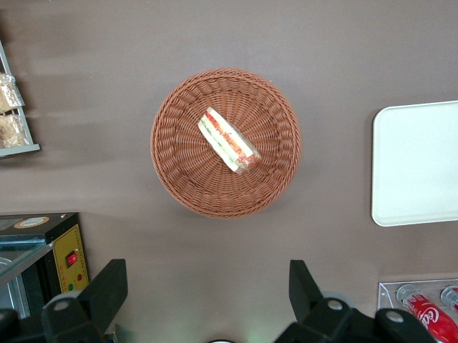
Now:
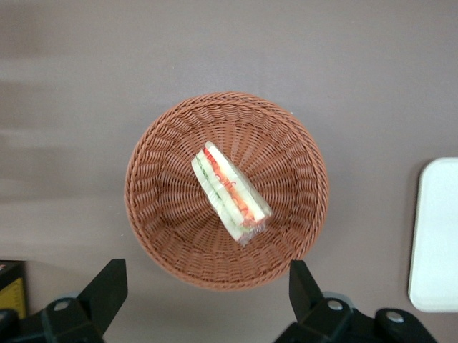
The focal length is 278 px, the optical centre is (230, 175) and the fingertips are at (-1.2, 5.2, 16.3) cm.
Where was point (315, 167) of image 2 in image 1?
[290, 119]
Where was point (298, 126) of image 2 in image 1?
[274, 89]
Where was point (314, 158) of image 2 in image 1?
[288, 113]
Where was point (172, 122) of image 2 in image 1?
[181, 94]
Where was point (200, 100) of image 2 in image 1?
[201, 76]
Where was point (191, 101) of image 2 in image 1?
[194, 77]
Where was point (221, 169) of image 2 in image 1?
[220, 125]
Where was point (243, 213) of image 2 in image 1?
[238, 153]
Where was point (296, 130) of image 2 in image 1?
[273, 92]
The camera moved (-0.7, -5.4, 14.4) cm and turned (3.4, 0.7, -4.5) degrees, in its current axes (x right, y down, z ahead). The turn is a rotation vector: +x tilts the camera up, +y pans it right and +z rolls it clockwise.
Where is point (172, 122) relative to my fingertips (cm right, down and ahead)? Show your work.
Match in image 1: (181, 94)
Lens distortion: small
With the camera's turn undone = (181, 94) rotated by (-3.4, -0.7, 4.5) degrees = (184, 108)
Disparity in y = 108 − 122 = -14 px
Pixels from centre = 108 − 175 = -67 px
Depth = (focal length × move down − pixels from centre × move ahead) ÷ disparity = (278 × (-5.4) − (-67) × 14.4) ÷ (-14) = (-1501.2 − (-964.8)) ÷ (-14) = -536.4 ÷ (-14) = 38.3 cm
Right of the camera = (x − centre x) × depth ÷ focal length = (172 − 230) × 38.3 ÷ 278 = -8.0 cm
Down from the camera = (y − centre y) × depth ÷ focal length = (122 − 175) × 38.3 ÷ 278 = -7.3 cm
From the fingertips = (right, down, depth) − fingertips = (-8.0, -7.3, 38.3) − (-1.2, 5.2, 16.3) = (-6.8, -12.5, 22.0) cm
Between the fingers? no
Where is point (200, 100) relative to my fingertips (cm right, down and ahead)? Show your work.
Match in image 1: (201, 76)
Lens distortion: small
With the camera's turn undone = (201, 76) rotated by (-3.4, -0.7, 4.5) degrees = (205, 92)
Disparity in y = 92 − 100 = -8 px, too small to triangulate
Depth ≈ 37.6 cm
Right of the camera = (x − centre x) × depth ÷ focal length = (200 − 230) × 37.6 ÷ 278 = -4.1 cm
Down from the camera = (y − centre y) × depth ÷ focal length = (100 − 175) × 37.6 ÷ 278 = -10.1 cm
From the fingertips = (right, down, depth) − fingertips = (-4.1, -10.1, 37.6) − (-1.2, 5.2, 16.3) = (-2.9, -15.3, 21.3) cm
Between the fingers? no
